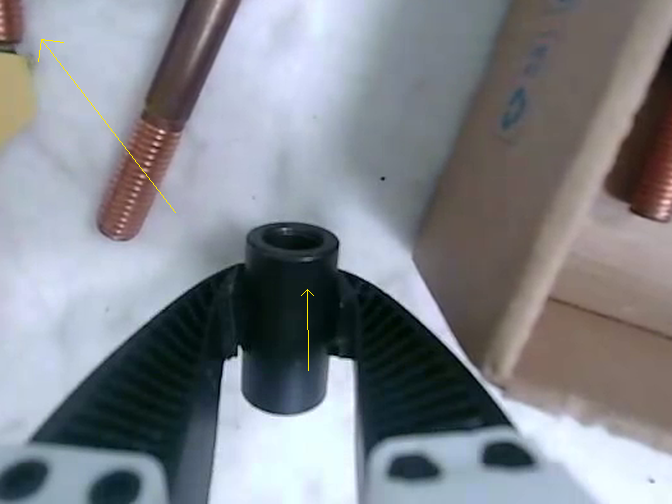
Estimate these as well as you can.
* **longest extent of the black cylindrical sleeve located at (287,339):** 4.1 cm
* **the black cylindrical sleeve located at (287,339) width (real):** 1.9 cm
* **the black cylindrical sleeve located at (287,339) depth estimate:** 12.0 cm
